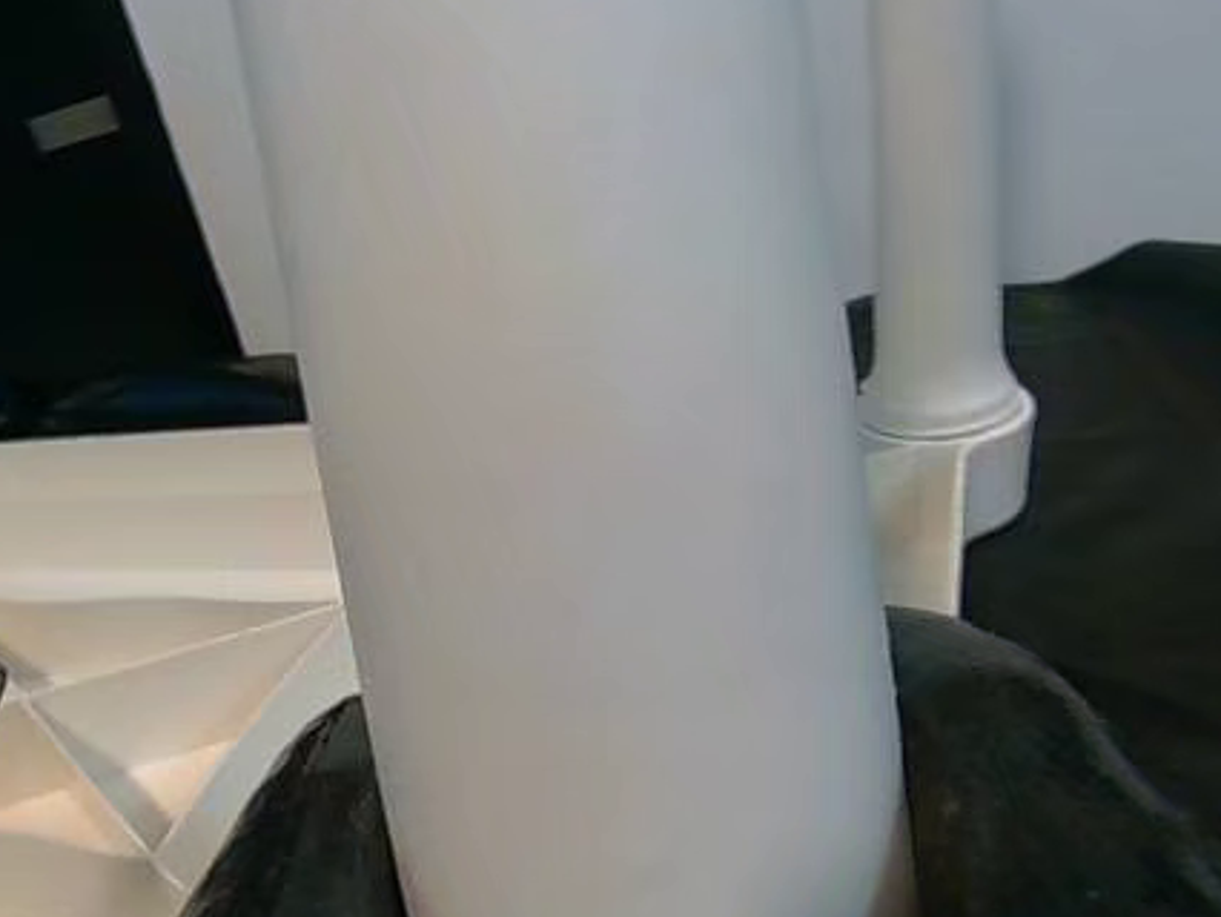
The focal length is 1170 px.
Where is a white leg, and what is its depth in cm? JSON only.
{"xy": [531, 107], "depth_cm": 5.7}
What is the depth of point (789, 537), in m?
0.062
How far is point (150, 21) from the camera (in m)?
0.693
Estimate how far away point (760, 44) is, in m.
0.061
